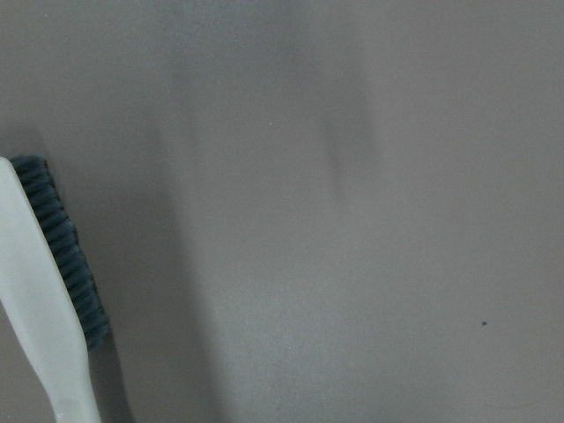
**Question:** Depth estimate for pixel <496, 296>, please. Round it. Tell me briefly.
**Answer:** Looking through the camera, pixel <496, 296> is about 13 inches away.

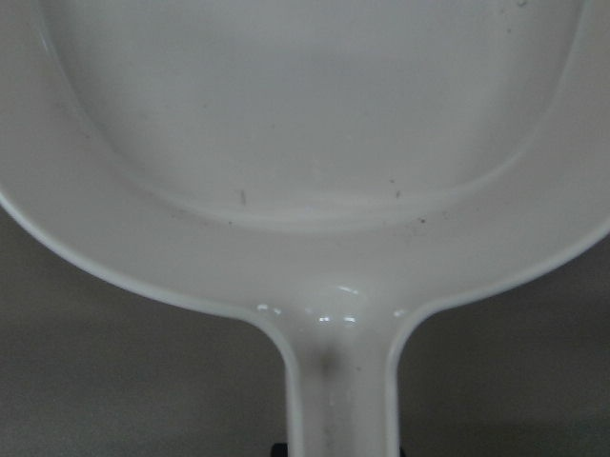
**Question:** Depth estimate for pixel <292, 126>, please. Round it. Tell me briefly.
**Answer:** Looking through the camera, pixel <292, 126> is about 6 inches away.

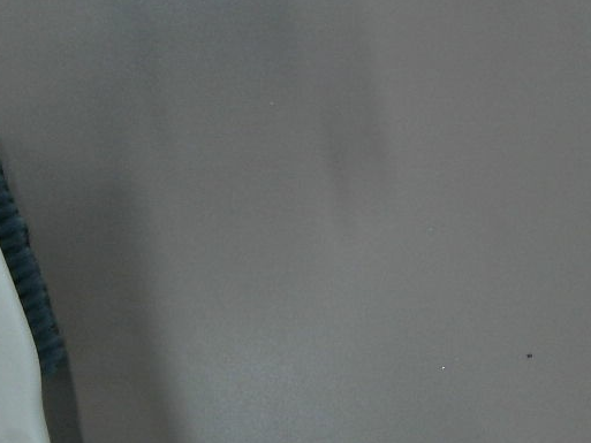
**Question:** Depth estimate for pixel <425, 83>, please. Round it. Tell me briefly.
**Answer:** Looking through the camera, pixel <425, 83> is about 13 inches away.

